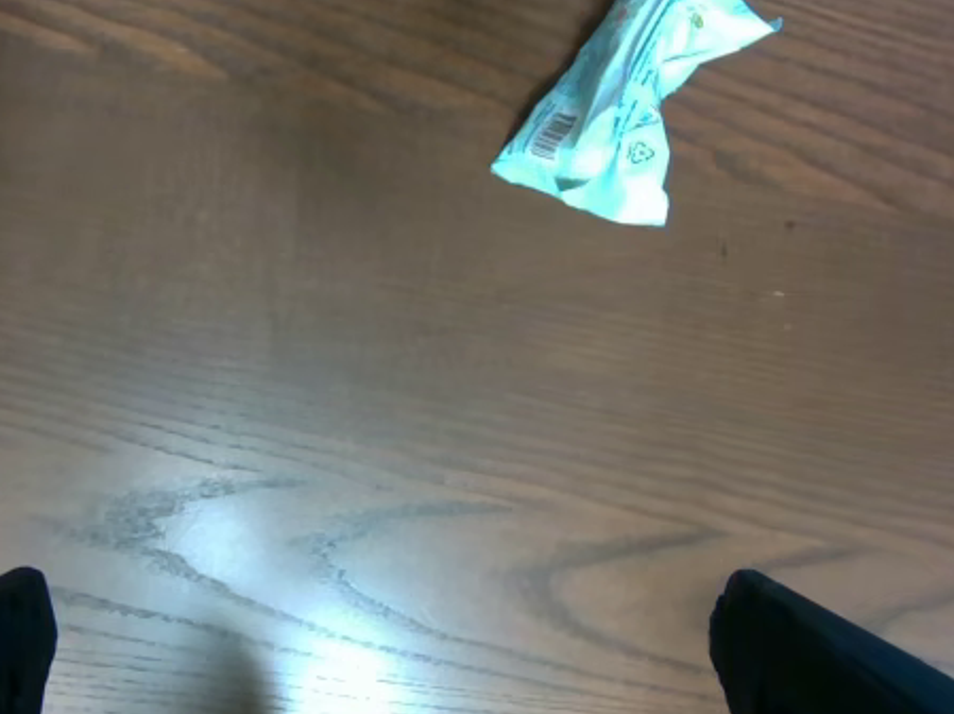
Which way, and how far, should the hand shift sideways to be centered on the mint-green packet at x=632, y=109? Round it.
I'd say 0.11 m right.

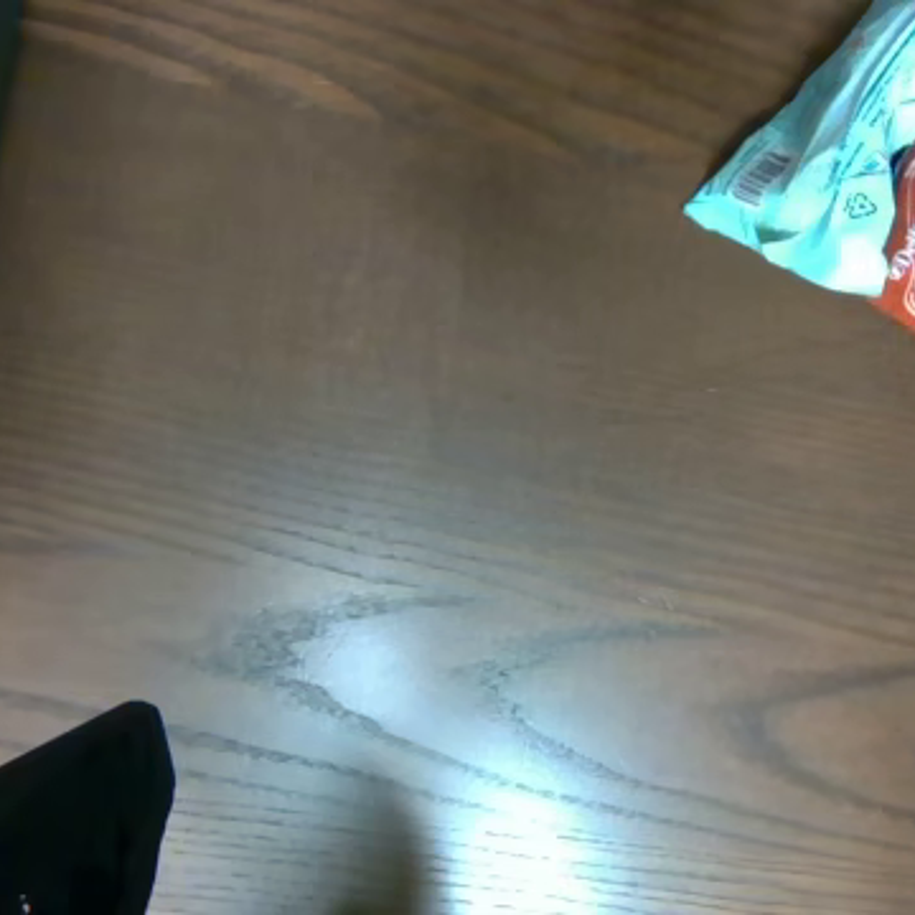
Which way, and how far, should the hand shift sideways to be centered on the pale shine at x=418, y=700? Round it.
I'd say 0.06 m left.

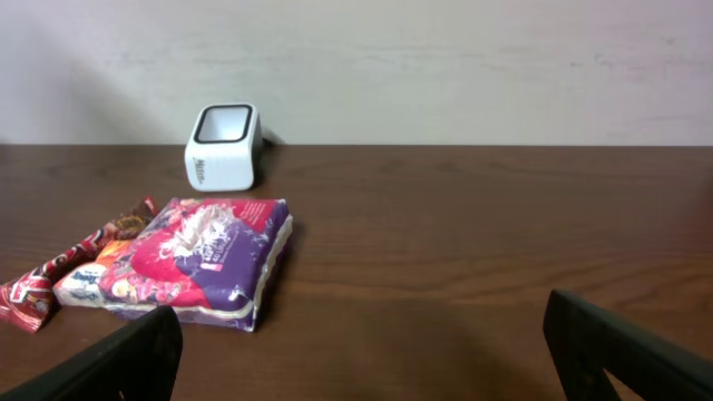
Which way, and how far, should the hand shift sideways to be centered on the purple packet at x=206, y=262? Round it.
I'd say 0.12 m left.

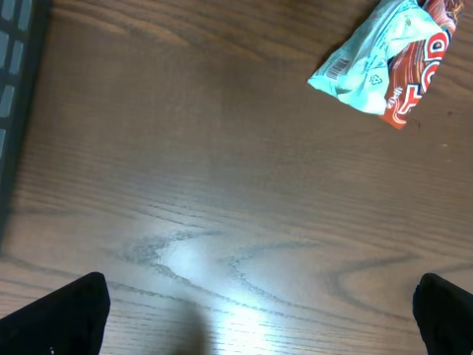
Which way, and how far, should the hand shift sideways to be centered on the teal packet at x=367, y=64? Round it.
I'd say 0.10 m right.

